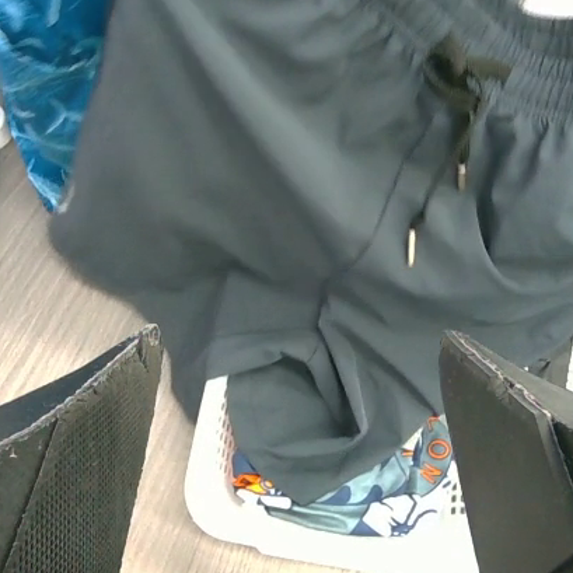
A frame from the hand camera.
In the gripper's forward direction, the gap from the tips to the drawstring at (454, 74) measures 8 inches.
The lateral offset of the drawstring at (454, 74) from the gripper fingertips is 3 inches right.
